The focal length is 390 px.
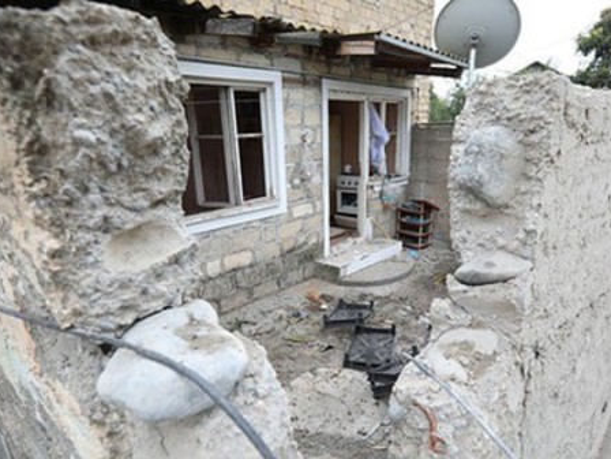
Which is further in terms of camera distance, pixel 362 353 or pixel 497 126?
pixel 362 353

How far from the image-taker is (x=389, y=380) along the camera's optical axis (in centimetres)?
276

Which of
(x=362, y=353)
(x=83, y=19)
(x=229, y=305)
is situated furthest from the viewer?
(x=229, y=305)

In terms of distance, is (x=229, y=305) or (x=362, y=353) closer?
(x=362, y=353)

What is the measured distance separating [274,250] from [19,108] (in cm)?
370

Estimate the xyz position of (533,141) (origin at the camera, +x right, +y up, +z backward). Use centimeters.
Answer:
(66, 25, -107)

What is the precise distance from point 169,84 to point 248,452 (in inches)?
31.1

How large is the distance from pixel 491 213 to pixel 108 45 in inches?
44.1

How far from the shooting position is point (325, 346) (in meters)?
3.43

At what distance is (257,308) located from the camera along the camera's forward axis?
4.15 metres

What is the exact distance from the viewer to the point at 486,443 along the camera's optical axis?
3.66 ft

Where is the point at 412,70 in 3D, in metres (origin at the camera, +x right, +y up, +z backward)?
(1.45, 2.14, -5.13)

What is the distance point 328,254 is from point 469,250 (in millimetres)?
3713

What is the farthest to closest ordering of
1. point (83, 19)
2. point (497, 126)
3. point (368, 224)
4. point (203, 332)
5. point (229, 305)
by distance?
point (368, 224) > point (229, 305) > point (497, 126) > point (203, 332) > point (83, 19)

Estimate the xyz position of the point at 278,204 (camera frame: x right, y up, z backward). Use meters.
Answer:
(-0.28, 0.28, -4.27)

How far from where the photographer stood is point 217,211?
3.87 metres

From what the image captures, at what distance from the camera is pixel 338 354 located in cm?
331

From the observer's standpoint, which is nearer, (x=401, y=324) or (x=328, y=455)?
(x=328, y=455)

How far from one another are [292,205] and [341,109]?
2233 mm

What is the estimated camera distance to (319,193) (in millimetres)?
4705

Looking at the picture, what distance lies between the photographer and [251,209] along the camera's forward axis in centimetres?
402

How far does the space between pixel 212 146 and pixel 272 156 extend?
659 millimetres
